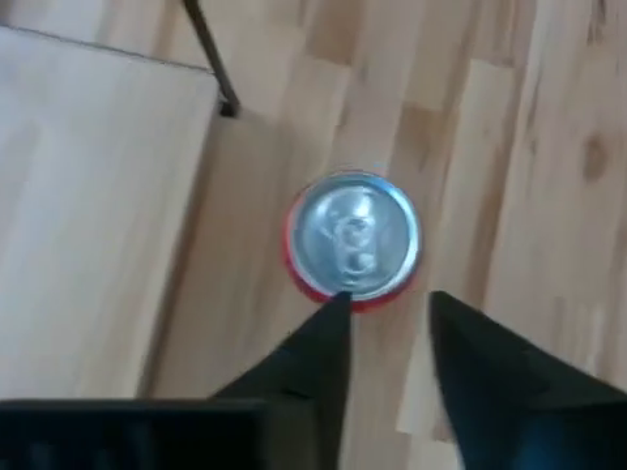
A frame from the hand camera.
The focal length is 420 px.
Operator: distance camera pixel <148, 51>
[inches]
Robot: Approximately 12.7 in.
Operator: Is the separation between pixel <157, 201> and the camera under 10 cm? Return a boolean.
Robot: False
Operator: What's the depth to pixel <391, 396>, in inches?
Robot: Approximately 11.2 in.
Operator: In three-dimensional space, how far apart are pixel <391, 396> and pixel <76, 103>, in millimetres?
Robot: Approximately 273 mm.
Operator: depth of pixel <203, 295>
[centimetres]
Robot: Approximately 29.7 cm.
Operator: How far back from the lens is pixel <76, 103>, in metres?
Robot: Approximately 0.270 m.
